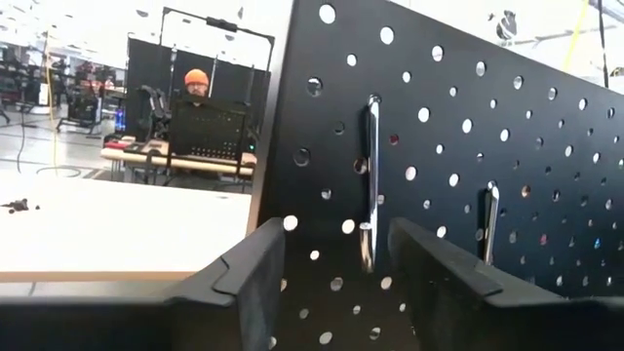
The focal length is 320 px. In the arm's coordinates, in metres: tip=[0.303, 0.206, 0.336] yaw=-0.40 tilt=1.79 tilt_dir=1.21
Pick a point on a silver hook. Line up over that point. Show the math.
Silver hook: at (373, 175)
Going straight down, the gripper lands: below the image
Error right in the image: about 0.010 m
Error up in the image: about 0.020 m
Image right, in the arm's axes = (cos(yaw), sin(yaw)) = (cos(-0.40), sin(-0.40)) = (0.921, -0.389)
Image up, in the arm's axes = (-sin(yaw), cos(yaw)) = (0.389, 0.921)
Move = error right * image right + error up * image up = 0.010 * (0.921, -0.389) + 0.020 * (0.389, 0.921) = (0.017, 0.015) m
New position = tip + move = (0.303, 0.206) + (0.017, 0.015) = (0.320, 0.221) m
Distance to move = sqrt(0.017^2 + 0.015^2) = 0.023 m
Lined up already (within 0.02 m)? 0.023 >= 0.02, so no
